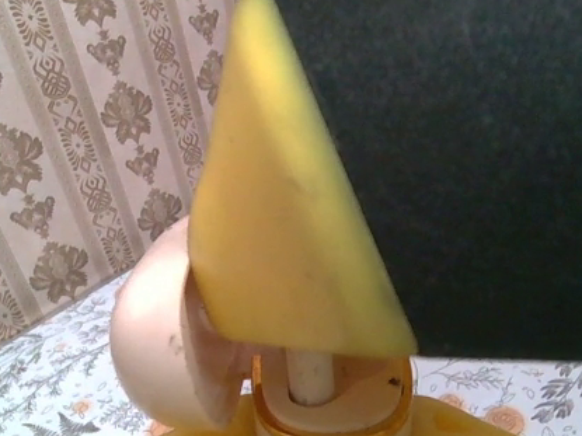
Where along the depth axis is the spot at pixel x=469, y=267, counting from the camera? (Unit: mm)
36 mm
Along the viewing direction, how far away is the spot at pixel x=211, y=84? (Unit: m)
0.733 m
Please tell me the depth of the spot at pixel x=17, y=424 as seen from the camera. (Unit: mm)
454 mm
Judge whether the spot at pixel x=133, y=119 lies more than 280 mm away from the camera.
yes
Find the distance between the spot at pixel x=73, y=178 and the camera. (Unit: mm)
618 mm
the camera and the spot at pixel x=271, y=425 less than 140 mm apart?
yes
